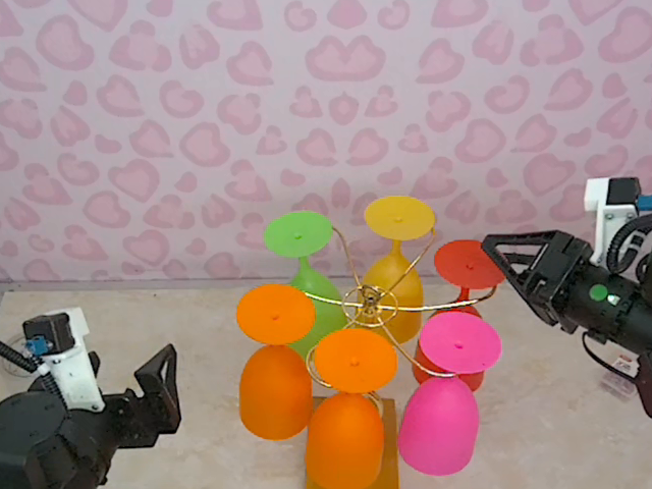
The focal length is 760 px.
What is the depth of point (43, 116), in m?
1.03
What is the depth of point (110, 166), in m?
1.10
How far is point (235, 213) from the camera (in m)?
1.16
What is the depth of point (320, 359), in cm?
69.6
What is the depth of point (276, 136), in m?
1.07
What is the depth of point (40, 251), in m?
1.22
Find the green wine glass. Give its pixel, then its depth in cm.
(303, 234), 82.3 cm
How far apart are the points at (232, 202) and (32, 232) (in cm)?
31.9
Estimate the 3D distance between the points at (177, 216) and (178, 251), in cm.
6.9
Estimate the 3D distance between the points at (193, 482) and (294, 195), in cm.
44.6
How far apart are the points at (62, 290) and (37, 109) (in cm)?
31.4
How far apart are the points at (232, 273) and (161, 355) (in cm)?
55.9
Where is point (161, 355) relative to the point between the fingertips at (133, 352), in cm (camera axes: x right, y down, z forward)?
3.6, 0.2, -4.8
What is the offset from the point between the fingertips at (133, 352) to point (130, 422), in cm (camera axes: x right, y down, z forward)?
1.6, 6.1, -8.7
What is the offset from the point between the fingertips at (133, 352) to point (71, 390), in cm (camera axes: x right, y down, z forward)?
-3.0, 3.2, -10.5
